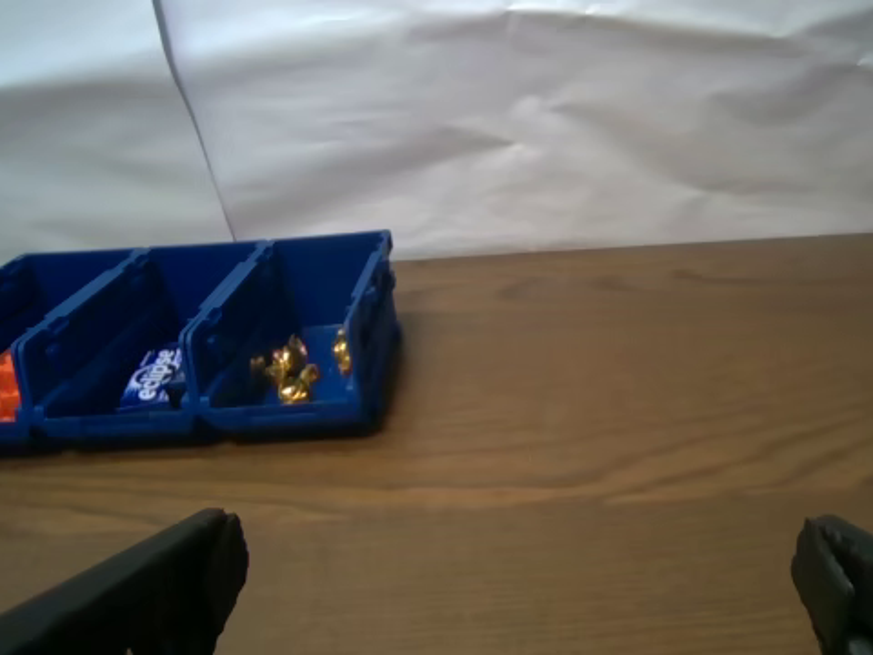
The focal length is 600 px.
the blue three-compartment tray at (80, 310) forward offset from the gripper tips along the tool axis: 272 mm
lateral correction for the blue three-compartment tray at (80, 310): Left
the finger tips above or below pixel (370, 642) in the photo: Above
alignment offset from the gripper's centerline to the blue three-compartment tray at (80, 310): 298 mm to the left; 98 mm down
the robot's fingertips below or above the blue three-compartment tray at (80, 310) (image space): Below
